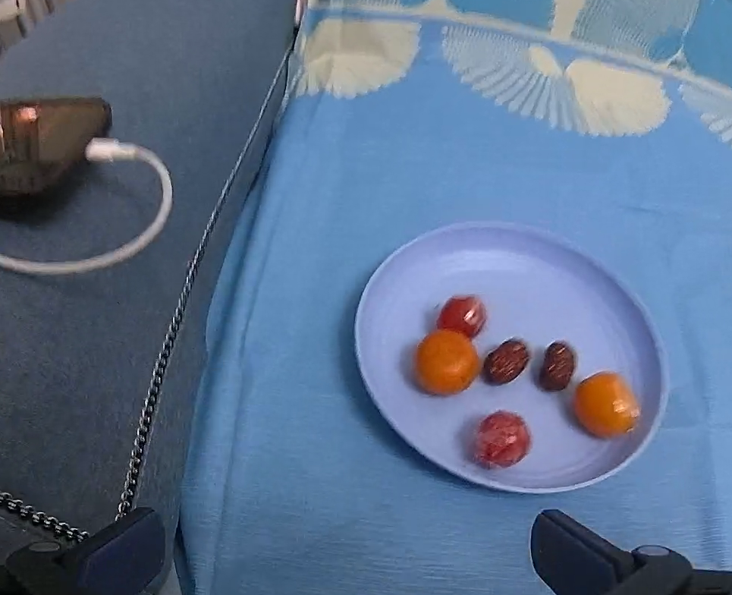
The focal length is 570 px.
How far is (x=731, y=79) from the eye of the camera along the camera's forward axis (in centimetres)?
58.5

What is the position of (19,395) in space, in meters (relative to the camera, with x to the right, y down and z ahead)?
(-0.134, 0.034, 0.186)

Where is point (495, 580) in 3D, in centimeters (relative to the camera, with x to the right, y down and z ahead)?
(6.9, 14.5, 26.1)

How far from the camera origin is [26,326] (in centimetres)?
19.7

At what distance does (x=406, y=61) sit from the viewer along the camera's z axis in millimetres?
598

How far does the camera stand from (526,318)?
368mm

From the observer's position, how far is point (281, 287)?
1.238 feet

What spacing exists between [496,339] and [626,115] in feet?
1.208

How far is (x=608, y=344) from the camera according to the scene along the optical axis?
35.3cm

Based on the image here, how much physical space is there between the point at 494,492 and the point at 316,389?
119 mm

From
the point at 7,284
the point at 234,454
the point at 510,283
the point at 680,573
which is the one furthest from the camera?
the point at 510,283

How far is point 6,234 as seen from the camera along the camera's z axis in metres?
0.205

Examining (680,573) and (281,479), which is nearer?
(680,573)

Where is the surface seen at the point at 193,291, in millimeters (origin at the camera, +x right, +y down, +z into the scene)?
(-105, -5, 332)

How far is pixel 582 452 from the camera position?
306 mm

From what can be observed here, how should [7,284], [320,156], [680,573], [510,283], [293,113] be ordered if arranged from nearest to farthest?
[680,573], [7,284], [510,283], [320,156], [293,113]

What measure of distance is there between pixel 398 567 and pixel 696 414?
0.225 metres

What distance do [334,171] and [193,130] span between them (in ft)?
0.517

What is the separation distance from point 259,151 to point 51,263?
0.942 ft

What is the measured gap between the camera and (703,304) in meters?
0.393

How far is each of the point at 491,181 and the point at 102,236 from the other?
33.8cm

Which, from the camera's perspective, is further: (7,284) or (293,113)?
(293,113)

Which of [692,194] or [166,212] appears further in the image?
[692,194]
